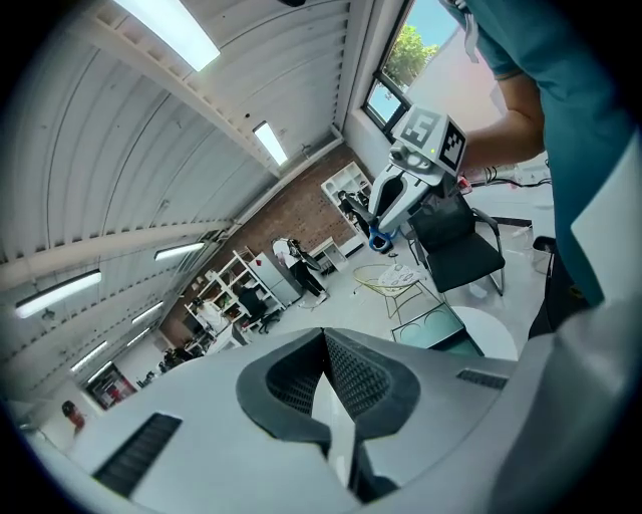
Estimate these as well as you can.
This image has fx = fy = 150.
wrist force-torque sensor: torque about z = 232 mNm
The spot at (291,202) — depth? In cm, please.
Answer: 574
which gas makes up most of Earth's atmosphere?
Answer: Nitrogen
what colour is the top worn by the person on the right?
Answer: It's teal.
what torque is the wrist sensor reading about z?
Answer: 232 mNm
Is the spot @ (433,328) at a shallower depth than the spot at (450,160)? True or false?
Answer: False
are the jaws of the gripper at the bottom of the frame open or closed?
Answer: They're nearly closed, pinching a pale, flat piece of something.
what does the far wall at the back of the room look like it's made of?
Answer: The far wall looks like it's made of brick.
